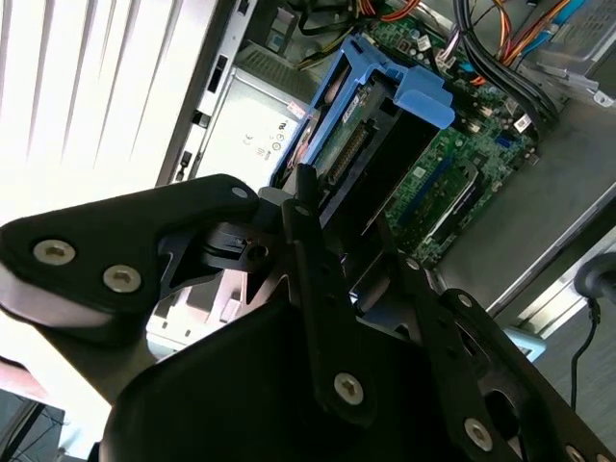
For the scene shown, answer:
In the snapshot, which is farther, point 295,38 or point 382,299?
point 295,38

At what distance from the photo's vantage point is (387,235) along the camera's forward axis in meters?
0.136

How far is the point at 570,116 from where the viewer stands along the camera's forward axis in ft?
1.363

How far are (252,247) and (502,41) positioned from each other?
33.9 centimetres

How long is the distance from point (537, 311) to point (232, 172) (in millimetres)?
544

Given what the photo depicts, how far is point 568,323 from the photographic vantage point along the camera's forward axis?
1772 millimetres

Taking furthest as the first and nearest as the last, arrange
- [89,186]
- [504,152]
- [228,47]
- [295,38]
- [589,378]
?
[589,378] → [89,186] → [504,152] → [295,38] → [228,47]

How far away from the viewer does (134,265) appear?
7.2cm

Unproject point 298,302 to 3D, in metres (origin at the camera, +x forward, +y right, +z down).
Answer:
(0.082, -0.002, 0.016)

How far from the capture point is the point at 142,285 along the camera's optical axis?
69mm

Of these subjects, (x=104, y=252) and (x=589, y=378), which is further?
(x=589, y=378)

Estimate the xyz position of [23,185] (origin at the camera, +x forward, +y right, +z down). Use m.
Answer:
(0.503, -0.379, -0.058)

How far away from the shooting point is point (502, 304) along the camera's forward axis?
1.218 ft

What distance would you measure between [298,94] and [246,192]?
0.208 metres

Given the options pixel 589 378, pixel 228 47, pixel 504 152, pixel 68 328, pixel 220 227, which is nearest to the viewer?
pixel 68 328

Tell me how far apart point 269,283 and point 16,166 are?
541 mm

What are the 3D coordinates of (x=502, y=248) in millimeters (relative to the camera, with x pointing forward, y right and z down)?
(416, 215, 22)

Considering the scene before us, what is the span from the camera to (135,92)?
1.439 feet

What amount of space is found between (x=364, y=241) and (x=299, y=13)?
1.092 ft

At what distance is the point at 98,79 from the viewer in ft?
1.414

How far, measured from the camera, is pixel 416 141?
124 mm

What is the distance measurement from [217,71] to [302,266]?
223 mm

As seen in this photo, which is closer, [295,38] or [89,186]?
[295,38]
